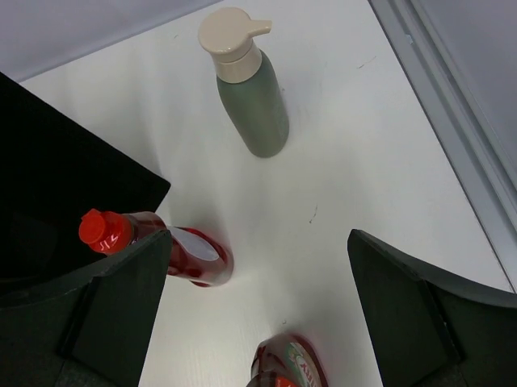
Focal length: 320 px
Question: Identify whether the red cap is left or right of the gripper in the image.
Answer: left

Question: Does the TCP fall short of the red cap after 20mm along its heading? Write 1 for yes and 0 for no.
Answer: 1

